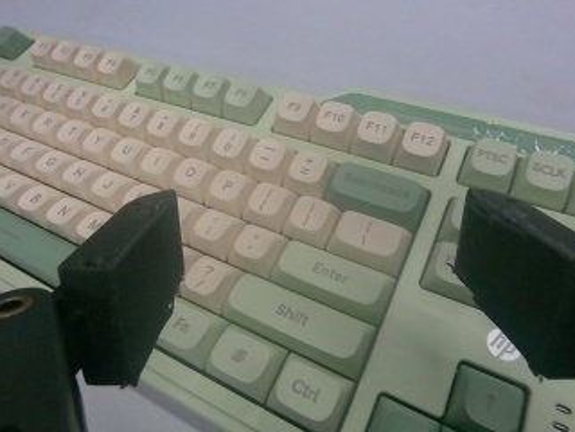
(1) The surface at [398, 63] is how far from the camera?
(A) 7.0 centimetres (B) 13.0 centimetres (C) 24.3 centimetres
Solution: (C)
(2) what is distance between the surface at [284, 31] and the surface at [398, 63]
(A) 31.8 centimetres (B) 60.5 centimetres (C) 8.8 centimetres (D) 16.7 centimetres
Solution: (C)
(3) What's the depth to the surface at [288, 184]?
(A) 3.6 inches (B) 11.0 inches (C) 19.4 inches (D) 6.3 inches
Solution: (D)
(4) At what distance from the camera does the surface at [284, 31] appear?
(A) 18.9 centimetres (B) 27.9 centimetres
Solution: (B)
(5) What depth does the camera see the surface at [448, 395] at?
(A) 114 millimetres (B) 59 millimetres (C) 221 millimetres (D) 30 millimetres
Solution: (A)
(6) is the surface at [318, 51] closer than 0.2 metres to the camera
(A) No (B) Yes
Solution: (A)
